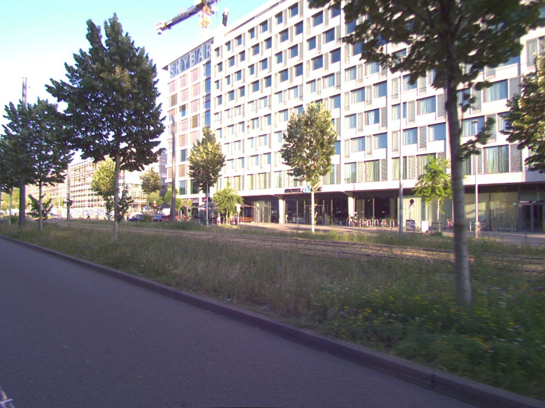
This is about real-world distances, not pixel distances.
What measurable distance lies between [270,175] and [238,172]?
7.15 meters

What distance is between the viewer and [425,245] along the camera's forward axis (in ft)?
44.8

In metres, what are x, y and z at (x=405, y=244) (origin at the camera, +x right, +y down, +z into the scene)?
(5.37, 1.59, 14.21)

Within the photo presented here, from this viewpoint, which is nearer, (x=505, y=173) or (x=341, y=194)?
(x=505, y=173)

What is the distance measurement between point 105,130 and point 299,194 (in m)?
37.8

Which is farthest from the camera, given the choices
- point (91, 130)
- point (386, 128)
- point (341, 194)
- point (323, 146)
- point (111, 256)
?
point (341, 194)

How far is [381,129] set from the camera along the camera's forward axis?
3850 centimetres

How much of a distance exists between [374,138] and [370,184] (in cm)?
515

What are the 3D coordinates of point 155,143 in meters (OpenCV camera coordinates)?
(-4.10, -2.06, 11.60)

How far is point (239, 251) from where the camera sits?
992 centimetres

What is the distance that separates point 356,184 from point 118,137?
3295cm

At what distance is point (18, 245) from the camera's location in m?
13.9

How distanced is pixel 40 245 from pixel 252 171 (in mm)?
40902

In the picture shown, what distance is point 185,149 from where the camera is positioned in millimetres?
68454

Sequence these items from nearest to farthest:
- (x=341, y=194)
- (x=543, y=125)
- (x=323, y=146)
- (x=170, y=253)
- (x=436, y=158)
1. (x=170, y=253)
2. (x=543, y=125)
3. (x=323, y=146)
4. (x=436, y=158)
5. (x=341, y=194)

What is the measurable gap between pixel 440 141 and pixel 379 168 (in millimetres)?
6443

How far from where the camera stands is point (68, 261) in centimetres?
935

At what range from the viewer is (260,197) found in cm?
5372

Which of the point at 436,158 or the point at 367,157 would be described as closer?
the point at 436,158

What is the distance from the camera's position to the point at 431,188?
28.1 m

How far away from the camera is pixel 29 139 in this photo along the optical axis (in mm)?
17305

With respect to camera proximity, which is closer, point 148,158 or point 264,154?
point 148,158

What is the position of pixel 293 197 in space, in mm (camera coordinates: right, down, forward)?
(2973, -970, 49558)
